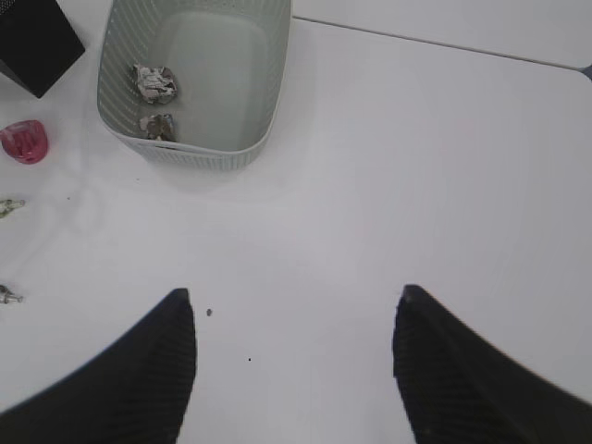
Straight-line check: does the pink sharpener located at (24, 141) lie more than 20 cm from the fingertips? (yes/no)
Yes.

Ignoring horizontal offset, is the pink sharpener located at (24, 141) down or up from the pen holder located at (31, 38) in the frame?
Down.

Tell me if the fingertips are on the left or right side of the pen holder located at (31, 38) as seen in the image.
Right.

